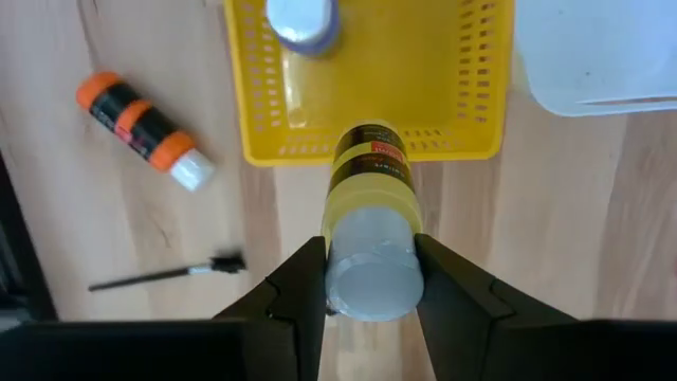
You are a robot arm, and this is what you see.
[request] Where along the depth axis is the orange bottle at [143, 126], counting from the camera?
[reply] 9.3 inches
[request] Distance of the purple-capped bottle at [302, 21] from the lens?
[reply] 5.7 inches
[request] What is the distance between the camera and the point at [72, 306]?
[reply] 12.8 inches
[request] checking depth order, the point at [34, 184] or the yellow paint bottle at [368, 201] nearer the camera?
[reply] the yellow paint bottle at [368, 201]
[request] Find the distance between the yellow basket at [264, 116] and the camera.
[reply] 9.0 inches
